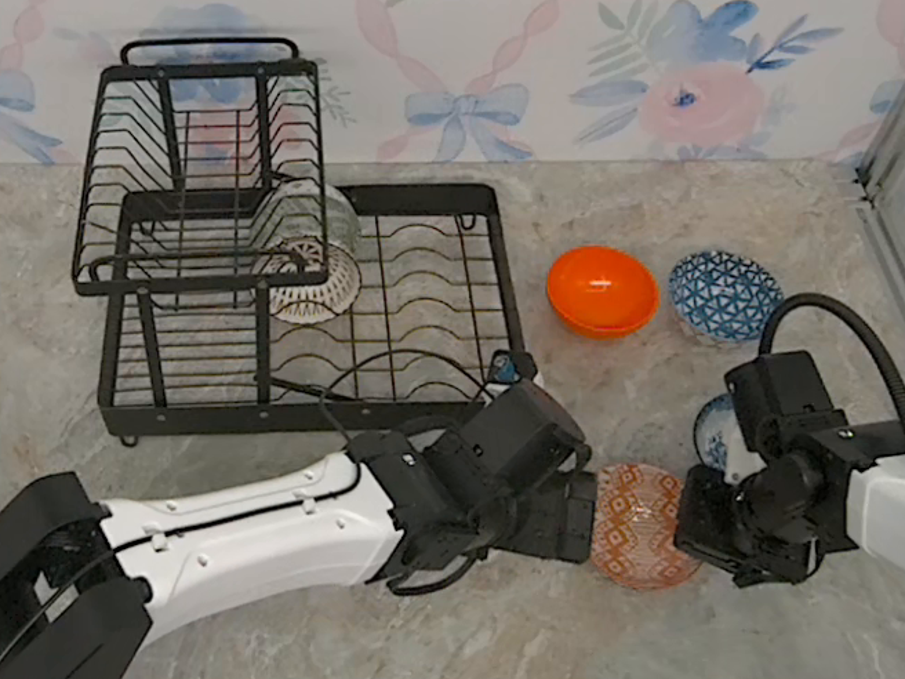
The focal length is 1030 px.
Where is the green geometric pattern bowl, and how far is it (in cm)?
(335, 217), 110.2 cm
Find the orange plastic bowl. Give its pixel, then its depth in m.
(599, 293), 1.068 m
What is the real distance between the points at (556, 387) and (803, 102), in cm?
46.9
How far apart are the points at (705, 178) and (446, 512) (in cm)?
76.8
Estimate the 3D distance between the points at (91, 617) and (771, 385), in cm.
50.6
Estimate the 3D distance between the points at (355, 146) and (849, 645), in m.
0.714
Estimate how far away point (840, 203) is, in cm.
119.6
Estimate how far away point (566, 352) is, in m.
1.064
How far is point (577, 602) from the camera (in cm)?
90.2
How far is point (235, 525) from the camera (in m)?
0.528
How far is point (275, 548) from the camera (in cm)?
53.1
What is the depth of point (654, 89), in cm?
117.3
